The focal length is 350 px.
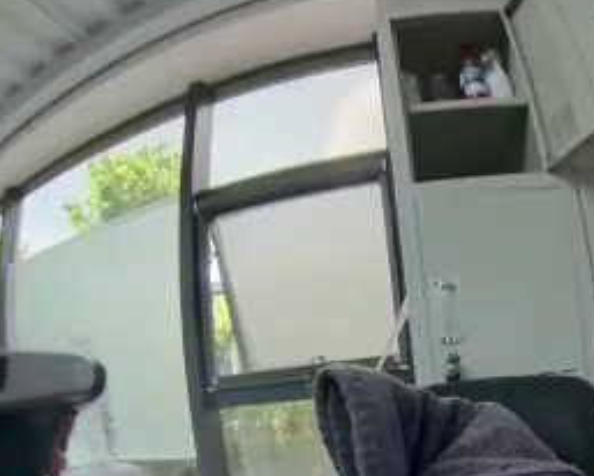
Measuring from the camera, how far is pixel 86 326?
6.138ft

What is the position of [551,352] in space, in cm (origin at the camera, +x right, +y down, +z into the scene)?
(40.6, 16.3, 45.0)

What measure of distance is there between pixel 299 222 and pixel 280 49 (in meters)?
0.907

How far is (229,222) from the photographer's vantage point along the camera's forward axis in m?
1.751

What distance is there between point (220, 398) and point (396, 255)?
94.3 centimetres

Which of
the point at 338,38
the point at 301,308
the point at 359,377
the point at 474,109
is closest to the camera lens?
the point at 359,377

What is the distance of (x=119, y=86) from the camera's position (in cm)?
195.0

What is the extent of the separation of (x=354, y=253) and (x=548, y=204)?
39.17 inches

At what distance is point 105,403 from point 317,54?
71.13 inches

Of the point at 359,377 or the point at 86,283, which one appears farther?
the point at 86,283

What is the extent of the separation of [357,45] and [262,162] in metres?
0.754

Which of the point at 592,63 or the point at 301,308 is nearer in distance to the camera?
the point at 592,63

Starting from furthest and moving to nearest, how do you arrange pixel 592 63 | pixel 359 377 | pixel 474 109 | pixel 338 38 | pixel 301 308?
1. pixel 338 38
2. pixel 301 308
3. pixel 474 109
4. pixel 592 63
5. pixel 359 377

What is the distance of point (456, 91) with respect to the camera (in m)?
0.832

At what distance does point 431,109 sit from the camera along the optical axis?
72.9 cm

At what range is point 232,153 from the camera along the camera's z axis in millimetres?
1870

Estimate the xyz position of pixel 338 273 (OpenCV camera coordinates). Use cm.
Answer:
(17.1, 14.6, 150.0)

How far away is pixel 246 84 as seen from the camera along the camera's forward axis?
6.413ft

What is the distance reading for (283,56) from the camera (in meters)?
1.873

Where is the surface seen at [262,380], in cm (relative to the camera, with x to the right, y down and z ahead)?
(-15.6, 54.8, 134.5)

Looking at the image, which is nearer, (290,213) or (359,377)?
(359,377)

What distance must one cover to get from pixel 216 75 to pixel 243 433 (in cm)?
178.3

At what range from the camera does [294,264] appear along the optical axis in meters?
1.579
